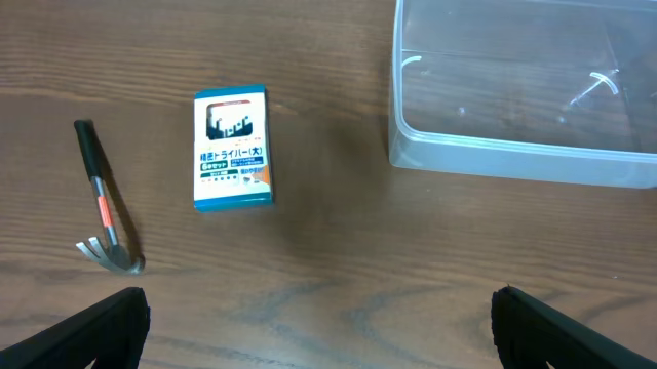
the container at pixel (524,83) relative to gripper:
Right 9 inches / up 0 inches / forward 14 inches
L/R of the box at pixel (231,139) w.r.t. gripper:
Left
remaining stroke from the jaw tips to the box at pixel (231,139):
10 inches
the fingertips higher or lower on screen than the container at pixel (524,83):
Lower
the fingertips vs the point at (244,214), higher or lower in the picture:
Lower
